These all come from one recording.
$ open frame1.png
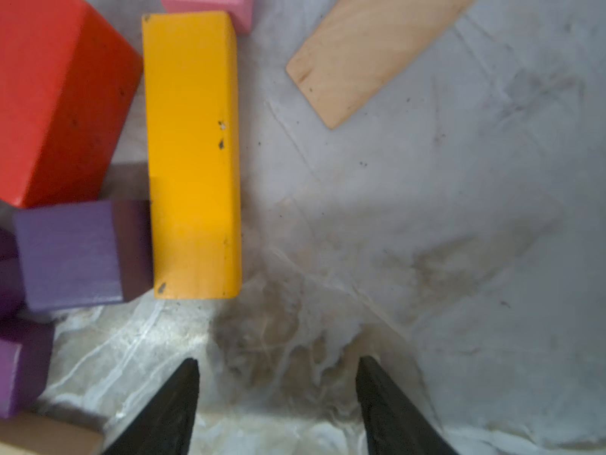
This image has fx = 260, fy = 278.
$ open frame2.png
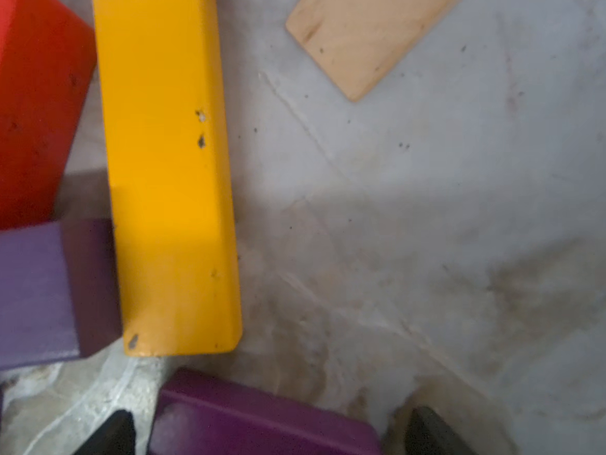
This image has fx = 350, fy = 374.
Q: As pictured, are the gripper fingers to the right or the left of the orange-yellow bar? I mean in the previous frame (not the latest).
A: right
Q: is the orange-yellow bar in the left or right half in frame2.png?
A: left
